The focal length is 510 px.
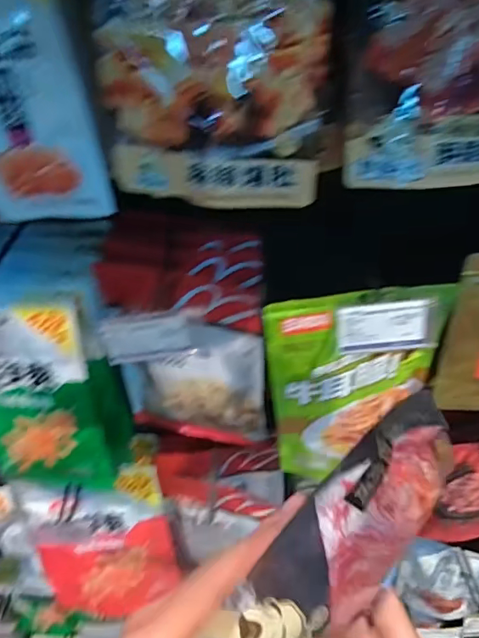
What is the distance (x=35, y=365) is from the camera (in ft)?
1.678

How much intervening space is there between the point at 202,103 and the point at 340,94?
0.307 feet

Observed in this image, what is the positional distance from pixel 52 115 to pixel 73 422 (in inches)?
12.31

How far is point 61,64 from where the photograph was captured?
35.3 cm

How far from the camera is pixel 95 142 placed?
0.391 meters

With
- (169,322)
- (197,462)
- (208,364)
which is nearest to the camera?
(169,322)

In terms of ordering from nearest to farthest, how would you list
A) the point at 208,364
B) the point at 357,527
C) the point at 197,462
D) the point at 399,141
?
the point at 357,527 < the point at 399,141 < the point at 208,364 < the point at 197,462

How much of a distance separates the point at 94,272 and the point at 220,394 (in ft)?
0.616

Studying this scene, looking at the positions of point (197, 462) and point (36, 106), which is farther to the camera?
point (197, 462)

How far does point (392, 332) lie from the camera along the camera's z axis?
0.399 meters

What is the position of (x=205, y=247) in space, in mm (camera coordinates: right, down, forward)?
(-36, -77, 559)

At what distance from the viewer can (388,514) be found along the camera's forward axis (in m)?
0.236

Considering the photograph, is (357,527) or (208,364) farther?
(208,364)

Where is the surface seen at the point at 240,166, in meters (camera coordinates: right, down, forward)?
(0.001, -0.107, 0.364)

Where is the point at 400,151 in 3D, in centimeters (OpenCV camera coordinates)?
(11.2, -11.7, 35.7)

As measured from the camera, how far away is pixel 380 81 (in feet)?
1.116

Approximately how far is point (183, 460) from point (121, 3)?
0.588 metres

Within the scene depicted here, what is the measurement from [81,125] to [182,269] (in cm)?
19.1

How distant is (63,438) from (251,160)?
0.368 meters

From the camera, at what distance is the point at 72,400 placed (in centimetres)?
53.0

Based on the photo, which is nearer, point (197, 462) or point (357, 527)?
point (357, 527)

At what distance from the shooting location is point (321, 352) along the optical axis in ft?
1.578

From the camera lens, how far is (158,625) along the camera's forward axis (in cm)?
22.2
